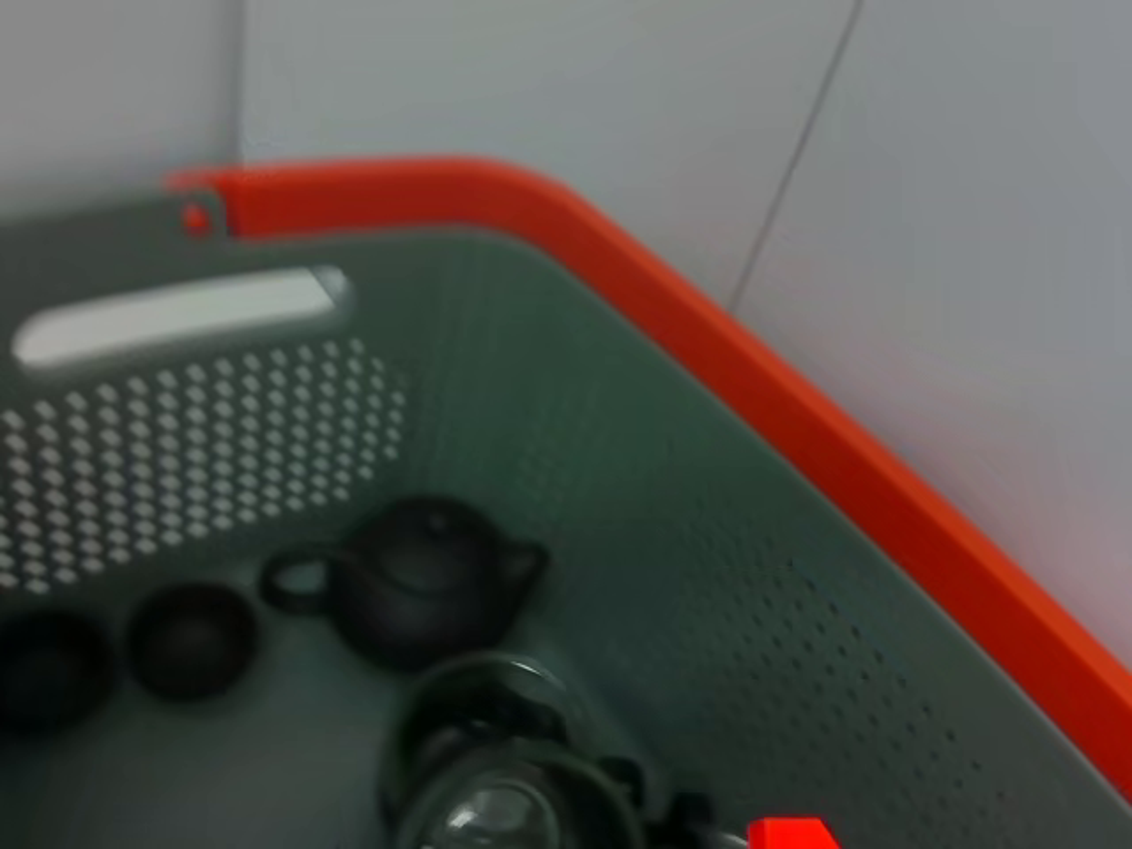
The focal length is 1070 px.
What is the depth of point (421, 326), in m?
0.409
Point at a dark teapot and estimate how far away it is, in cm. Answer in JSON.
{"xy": [427, 584], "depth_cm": 41.3}
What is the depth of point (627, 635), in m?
0.423
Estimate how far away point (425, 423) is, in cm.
44.1
